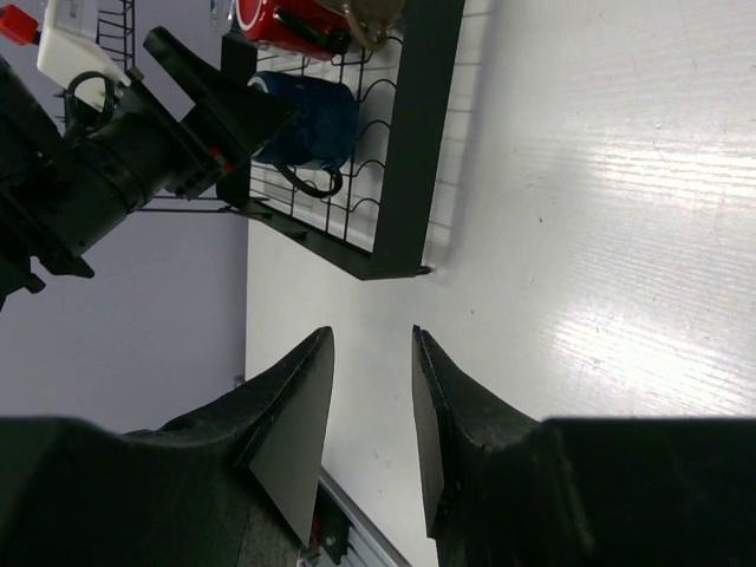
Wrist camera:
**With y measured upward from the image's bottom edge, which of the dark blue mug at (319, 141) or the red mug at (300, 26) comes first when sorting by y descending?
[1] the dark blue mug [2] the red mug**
2

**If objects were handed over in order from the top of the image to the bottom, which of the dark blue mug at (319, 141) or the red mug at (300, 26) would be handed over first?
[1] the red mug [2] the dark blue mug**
1

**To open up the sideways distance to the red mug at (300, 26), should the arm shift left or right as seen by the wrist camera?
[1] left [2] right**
2

